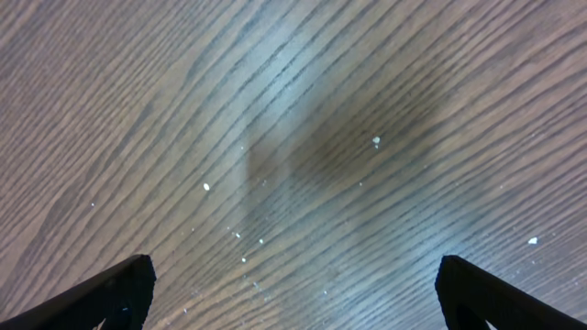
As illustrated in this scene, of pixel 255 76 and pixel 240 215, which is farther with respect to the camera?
pixel 240 215

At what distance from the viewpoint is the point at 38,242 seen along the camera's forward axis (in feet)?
0.757

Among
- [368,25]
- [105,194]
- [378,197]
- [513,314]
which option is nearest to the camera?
[513,314]

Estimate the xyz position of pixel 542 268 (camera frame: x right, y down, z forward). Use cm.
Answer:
(16.4, 6.8, 19.2)

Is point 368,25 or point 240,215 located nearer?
point 368,25

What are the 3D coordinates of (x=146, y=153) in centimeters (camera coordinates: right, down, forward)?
(-10.0, -0.7, 20.5)

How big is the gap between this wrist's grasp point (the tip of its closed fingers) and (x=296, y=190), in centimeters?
10.5

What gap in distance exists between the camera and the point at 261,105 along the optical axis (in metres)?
0.189

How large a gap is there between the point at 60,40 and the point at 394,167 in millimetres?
233

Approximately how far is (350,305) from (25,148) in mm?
262

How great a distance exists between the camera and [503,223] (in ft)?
0.619

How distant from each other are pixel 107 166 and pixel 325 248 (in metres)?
0.164

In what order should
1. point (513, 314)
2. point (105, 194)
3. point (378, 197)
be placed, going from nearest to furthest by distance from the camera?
point (513, 314)
point (378, 197)
point (105, 194)

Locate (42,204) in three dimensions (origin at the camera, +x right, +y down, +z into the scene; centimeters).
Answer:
(-18.8, 3.1, 22.3)

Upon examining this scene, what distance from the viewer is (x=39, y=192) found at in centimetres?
22.1

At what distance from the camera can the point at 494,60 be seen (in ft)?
0.555

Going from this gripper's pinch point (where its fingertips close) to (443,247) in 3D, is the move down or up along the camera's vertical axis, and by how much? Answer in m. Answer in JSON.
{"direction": "down", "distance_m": 0.020}

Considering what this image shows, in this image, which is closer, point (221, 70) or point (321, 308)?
point (221, 70)

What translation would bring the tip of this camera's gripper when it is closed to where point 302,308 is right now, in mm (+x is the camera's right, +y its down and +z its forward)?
(9, 71, 122)

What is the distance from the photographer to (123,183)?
21.1cm

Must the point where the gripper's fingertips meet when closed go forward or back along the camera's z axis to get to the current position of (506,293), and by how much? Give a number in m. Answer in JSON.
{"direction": "back", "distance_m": 0.028}

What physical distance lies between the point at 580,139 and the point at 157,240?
0.281 metres

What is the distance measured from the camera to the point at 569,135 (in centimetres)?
17.4

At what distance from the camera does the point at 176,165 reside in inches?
8.03

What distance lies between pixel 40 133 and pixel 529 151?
0.325 m

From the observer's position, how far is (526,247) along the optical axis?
0.190 m

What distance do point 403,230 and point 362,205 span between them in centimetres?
3.2
